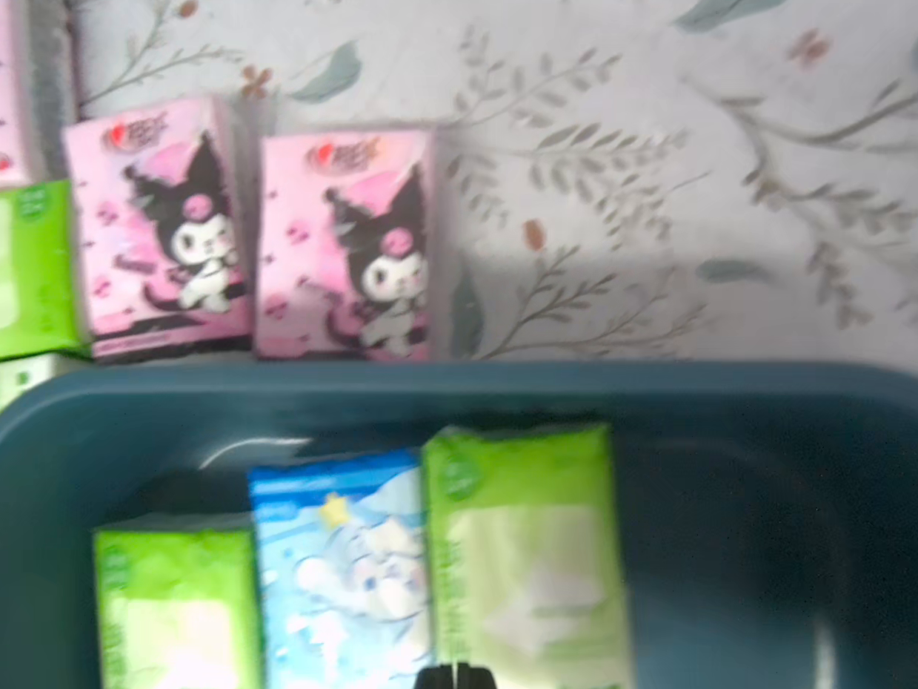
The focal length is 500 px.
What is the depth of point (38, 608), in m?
0.140
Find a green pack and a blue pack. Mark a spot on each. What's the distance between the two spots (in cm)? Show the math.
Green pack: pixel (527, 568), depth ~ 13.0 cm
Blue pack: pixel (338, 515), depth ~ 13.9 cm
Difference across the image ~ 5.2 cm
Depth difference = 13.9 - 13.0 = 0.9 cm
Total distance = sqrt(difference across the image**2 + depth difference**2) = sqrt(5.2**2 + 0.9**2) = 5.3 cm
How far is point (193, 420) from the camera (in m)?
0.146
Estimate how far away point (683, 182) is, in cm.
15.3
